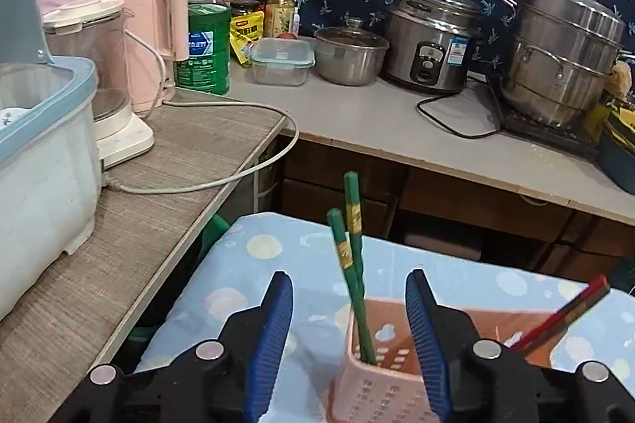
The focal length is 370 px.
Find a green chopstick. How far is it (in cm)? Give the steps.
Pixel: (351, 182)
Opposite edges: (351, 171), (357, 275)
Size in pixels = sqrt((357 - 351)^2 + (275 - 171)^2) = 104 px
Real size: about 6.8 cm
Depth = focal length * real size / size in pixels = 370 * 6.8 / 104 = 24.2 cm
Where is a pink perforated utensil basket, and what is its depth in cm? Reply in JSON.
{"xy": [381, 402], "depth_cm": 24.4}
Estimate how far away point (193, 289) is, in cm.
39.8
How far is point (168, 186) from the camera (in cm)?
44.4
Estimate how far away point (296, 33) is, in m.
1.014
